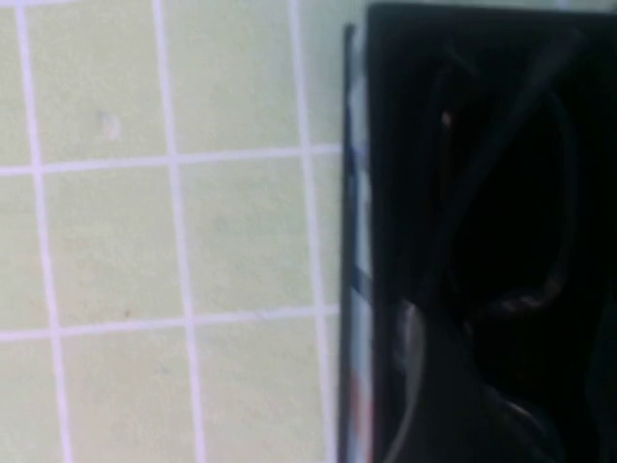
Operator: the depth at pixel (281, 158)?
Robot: About 17.5 cm from the camera.
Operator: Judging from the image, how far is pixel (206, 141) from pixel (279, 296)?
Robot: It comes to 5.1 cm.
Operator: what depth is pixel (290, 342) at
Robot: About 17.8 cm from the camera.
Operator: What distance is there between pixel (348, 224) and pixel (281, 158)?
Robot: Roughly 2.8 cm.
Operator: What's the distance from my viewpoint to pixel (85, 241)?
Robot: Estimated at 17.4 cm.
